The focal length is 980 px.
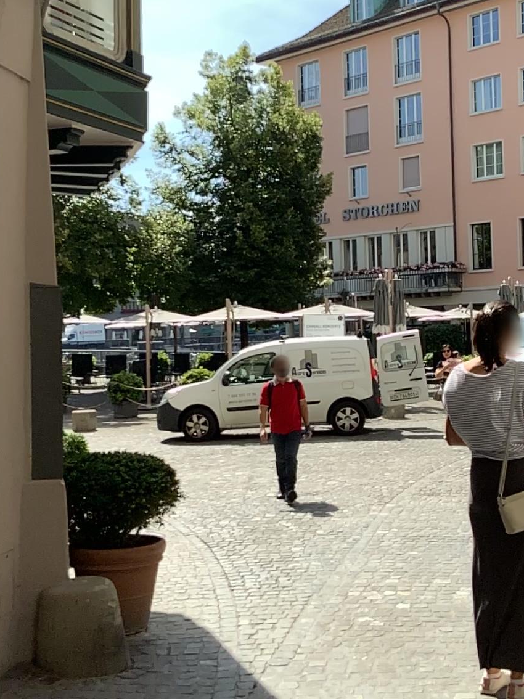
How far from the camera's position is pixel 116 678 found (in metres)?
4.64

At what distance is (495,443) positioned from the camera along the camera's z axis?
4.22 metres

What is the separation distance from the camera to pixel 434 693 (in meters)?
4.26

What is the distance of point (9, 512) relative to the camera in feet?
15.7

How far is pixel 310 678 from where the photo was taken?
178 inches

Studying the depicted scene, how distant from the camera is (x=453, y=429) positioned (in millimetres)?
4362
